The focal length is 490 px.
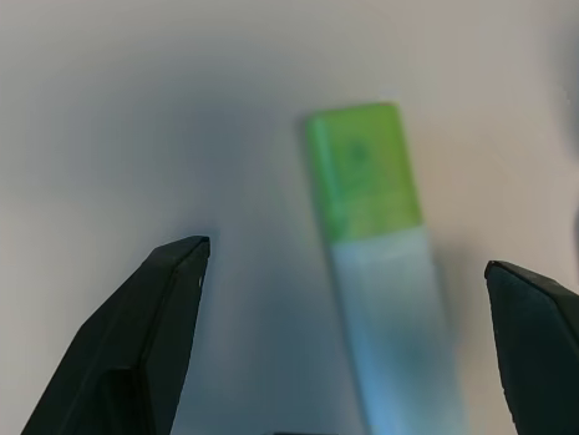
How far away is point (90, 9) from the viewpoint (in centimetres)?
13.5

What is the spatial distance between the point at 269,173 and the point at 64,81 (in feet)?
0.188

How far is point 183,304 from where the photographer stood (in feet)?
0.341

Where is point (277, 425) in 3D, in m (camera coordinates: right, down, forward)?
(-0.003, 0.055, 0.128)

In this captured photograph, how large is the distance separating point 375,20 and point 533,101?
5.3 centimetres

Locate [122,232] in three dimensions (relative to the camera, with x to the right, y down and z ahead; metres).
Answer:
(-0.043, 0.004, 0.130)

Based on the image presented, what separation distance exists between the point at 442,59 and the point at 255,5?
0.055 metres

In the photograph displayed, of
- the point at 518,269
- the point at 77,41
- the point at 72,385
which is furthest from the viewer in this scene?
the point at 77,41

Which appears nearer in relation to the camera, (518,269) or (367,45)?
(518,269)

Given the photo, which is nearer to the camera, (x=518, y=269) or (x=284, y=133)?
(x=518, y=269)

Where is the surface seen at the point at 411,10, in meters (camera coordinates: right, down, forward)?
(0.036, -0.060, 0.145)

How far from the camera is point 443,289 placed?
0.138m

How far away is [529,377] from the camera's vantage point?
9.2cm

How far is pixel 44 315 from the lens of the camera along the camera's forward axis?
0.125 m

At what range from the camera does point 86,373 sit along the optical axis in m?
0.075

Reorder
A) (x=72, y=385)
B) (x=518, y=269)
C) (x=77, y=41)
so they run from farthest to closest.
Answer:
(x=77, y=41)
(x=518, y=269)
(x=72, y=385)

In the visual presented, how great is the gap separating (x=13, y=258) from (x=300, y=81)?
8.7 cm

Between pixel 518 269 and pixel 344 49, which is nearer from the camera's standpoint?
pixel 518 269

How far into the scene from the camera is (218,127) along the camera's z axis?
13.6 centimetres

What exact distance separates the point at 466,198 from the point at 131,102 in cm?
9.6

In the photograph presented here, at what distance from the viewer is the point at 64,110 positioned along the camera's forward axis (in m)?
0.132

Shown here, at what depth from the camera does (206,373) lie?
0.420 ft

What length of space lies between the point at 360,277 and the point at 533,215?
56 millimetres
